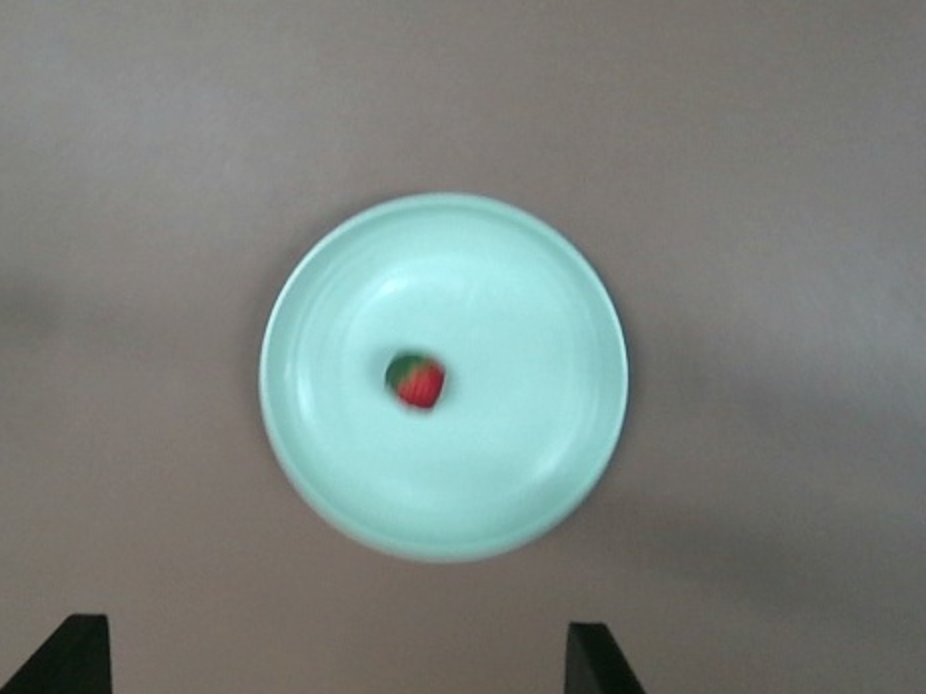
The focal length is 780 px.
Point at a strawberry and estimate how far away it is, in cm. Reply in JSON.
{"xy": [415, 375], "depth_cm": 42.8}
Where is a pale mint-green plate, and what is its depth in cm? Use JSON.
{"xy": [459, 279], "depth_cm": 42.9}
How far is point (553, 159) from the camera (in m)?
0.42
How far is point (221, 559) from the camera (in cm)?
47.8
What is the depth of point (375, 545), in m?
0.47
